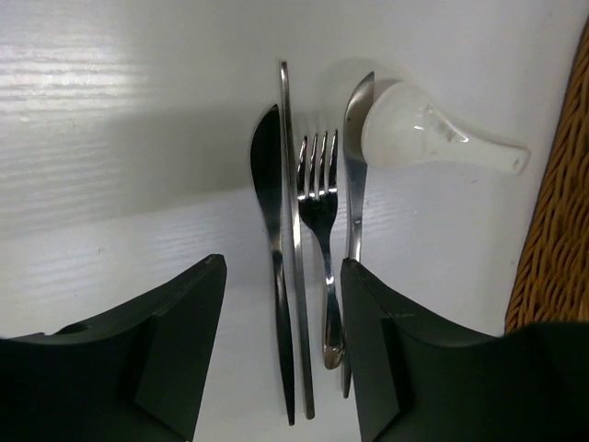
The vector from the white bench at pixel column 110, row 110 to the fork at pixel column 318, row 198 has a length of 0.10 meters.
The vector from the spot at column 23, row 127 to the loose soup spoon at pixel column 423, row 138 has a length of 0.18 meters.
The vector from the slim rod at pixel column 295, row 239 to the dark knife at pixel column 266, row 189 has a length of 0.03 meters.
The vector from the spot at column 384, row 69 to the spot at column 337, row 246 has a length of 0.10 meters.
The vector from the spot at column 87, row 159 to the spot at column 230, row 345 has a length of 0.13 meters.
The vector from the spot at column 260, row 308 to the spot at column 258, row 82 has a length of 0.12 meters.
